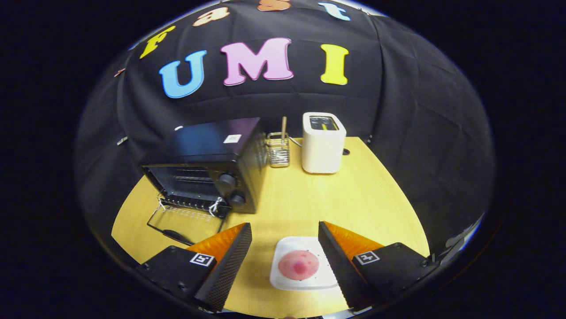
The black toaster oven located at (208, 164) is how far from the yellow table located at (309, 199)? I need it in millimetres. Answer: Approx. 281 millimetres.
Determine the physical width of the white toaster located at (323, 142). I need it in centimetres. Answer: Approx. 12.4 centimetres.
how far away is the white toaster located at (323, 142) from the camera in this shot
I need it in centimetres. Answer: Approx. 39.5 centimetres.
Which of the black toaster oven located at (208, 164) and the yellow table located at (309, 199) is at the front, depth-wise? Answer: The black toaster oven.
